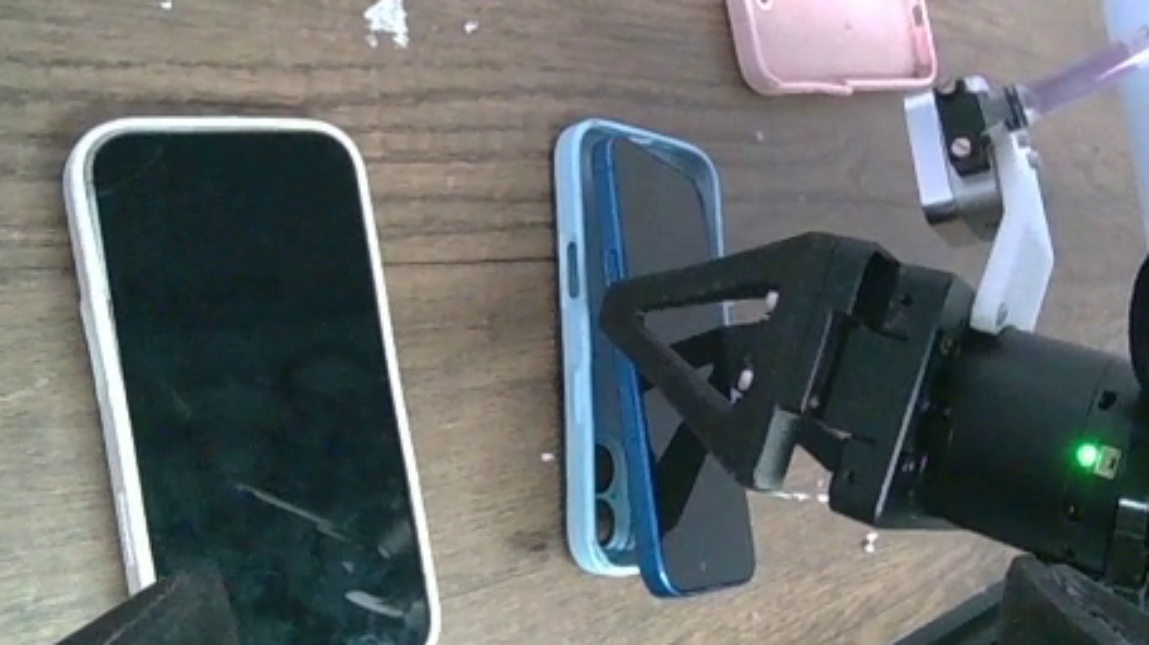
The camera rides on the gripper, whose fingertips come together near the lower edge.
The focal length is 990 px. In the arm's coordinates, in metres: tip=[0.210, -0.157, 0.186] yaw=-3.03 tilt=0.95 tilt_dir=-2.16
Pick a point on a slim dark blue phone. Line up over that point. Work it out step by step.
Slim dark blue phone: at (691, 517)
Where the gripper would land: (94, 558)
Gap right in the picture: about 0.167 m
Gap up in the picture: about 0.007 m
Picture right, in the arm's axes = (cos(yaw), sin(yaw)) = (cos(-3.03), sin(-3.03)) = (-0.994, -0.111)
Picture up, in the arm's axes = (-sin(yaw), cos(yaw)) = (0.111, -0.994)
Move = gap right * picture right + gap up * picture up = 0.167 * (-0.994, -0.111) + 0.007 * (0.111, -0.994) = (-0.165, -0.025) m
New position = tip + move = (0.210, -0.157) + (-0.165, -0.025) = (0.045, -0.182) m
Distance to move = sqrt((-0.165)^2 + (-0.025)^2) = 0.167 m
Already lined up (within 0.02 m)? 0.167 >= 0.02, so no
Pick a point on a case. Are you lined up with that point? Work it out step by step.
Case: at (827, 1)
Where the gripper would land: (94, 558)
Gap right in the picture: about 0.293 m
Gap up in the picture: about 0.243 m
Picture right, in the arm's axes = (cos(yaw), sin(yaw)) = (cos(-3.03), sin(-3.03)) = (-0.994, -0.111)
Picture up, in the arm's axes = (-sin(yaw), cos(yaw)) = (0.111, -0.994)
Move = gap right * picture right + gap up * picture up = 0.293 * (-0.994, -0.111) + 0.243 * (0.111, -0.994) = (-0.264, -0.274) m
New position = tip + move = (0.210, -0.157) + (-0.264, -0.274) = (-0.054, -0.431) m
Distance to move = sqrt((-0.264)^2 + (-0.274)^2) = 0.380 m
Lined up (within 0.02 m)? 0.380 >= 0.02, so no
